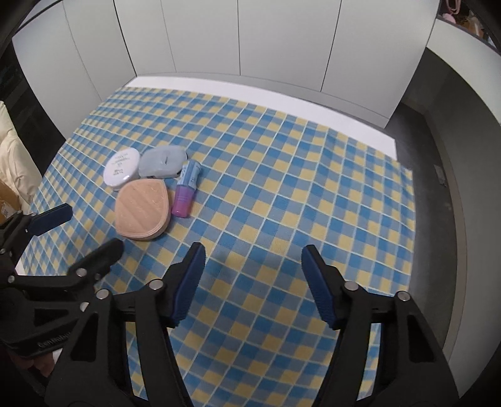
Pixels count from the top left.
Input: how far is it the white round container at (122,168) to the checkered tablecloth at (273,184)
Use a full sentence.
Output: Measured in 3D, the distance from the white round container at (122,168) to the checkered tablecloth at (273,184) is 170 mm.
